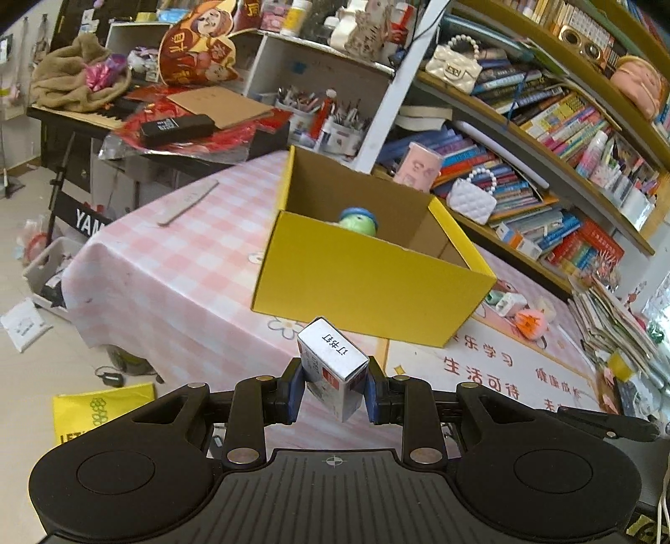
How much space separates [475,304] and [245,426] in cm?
32.7

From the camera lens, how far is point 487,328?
1.567 ft

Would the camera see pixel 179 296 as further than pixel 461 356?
No

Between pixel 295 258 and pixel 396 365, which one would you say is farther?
pixel 396 365

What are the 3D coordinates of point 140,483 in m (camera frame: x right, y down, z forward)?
(-0.039, 0.039, 0.044)

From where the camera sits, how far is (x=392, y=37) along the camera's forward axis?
625 mm

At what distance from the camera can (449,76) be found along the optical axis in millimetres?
594

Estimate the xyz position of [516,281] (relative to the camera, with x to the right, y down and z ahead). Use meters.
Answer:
(0.469, -0.021, 0.715)

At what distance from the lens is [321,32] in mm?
674

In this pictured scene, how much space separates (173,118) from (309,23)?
0.499 m

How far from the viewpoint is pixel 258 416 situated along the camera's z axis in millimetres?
77

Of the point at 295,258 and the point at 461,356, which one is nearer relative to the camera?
the point at 295,258

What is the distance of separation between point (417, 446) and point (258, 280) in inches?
10.01

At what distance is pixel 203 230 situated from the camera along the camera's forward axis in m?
0.393

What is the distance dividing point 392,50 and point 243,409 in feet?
2.987

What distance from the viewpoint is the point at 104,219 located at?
0.889 metres

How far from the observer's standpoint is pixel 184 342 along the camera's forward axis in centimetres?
33.3
